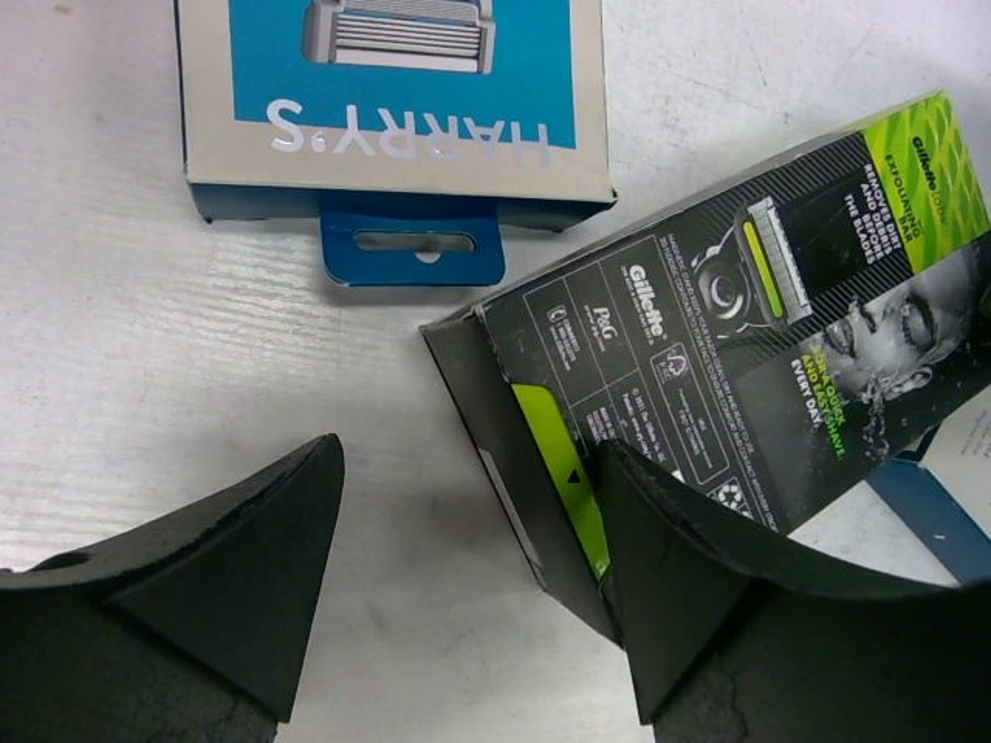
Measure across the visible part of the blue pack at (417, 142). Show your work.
Real size ~ 11.0 cm
Endpoints: (185, 142), (606, 142)
Size in pixels = 606 - 185 = 421 px
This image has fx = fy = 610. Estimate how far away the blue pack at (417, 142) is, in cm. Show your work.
Depth = focal length * real size / size in pixels = 610 * 11.0 / 421 = 15.9 cm
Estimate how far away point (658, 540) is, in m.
0.10
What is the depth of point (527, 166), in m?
0.17
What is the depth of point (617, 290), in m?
0.15
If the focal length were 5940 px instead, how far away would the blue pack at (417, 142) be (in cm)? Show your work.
Depth = focal length * real size / size in pixels = 5940 * 11.0 / 421 = 155.2 cm
